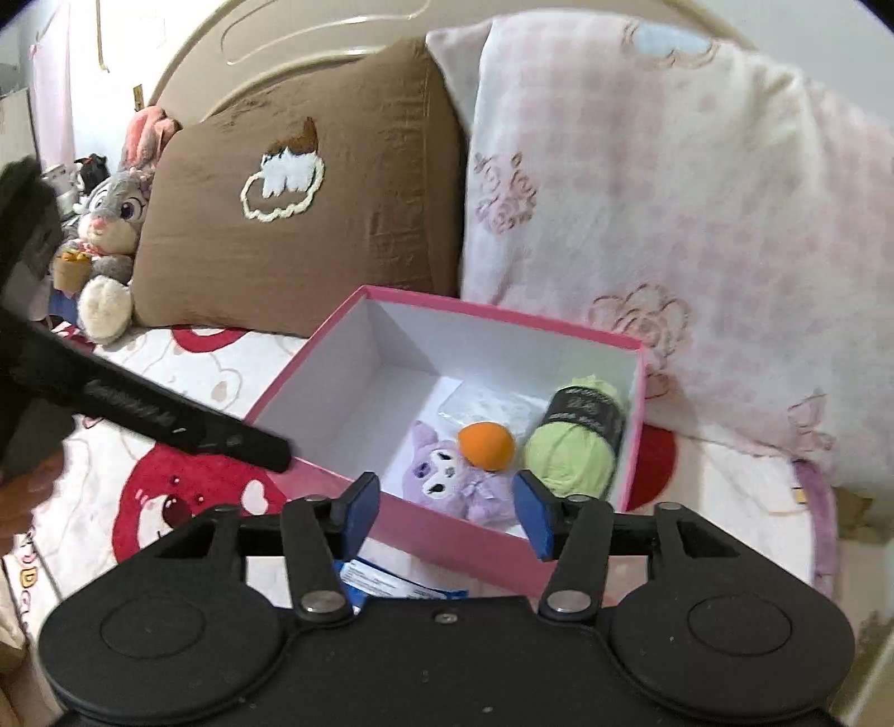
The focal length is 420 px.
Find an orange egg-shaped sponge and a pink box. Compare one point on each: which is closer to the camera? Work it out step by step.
Orange egg-shaped sponge: at (485, 443), depth ≈ 34.1 cm
Pink box: at (380, 367), depth ≈ 49.9 cm
Compare the depths: 34.1 < 49.9
Closer to the camera: orange egg-shaped sponge
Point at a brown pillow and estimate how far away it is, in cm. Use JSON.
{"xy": [377, 160], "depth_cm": 37.5}
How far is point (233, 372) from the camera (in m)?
0.524
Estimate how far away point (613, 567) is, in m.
0.299
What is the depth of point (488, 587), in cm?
31.2
